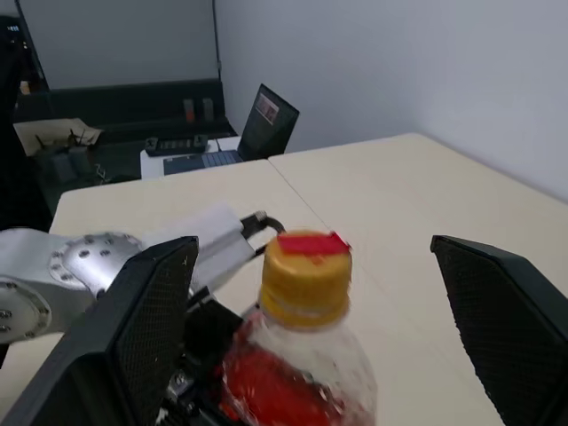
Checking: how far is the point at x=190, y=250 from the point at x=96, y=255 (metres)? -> 0.149 m
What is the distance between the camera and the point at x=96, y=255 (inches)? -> 8.5 in
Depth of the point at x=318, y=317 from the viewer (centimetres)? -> 10.2 cm
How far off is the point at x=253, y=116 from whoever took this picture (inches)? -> 40.7 in
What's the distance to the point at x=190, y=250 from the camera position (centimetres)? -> 9.6 cm
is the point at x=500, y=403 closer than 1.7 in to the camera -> No
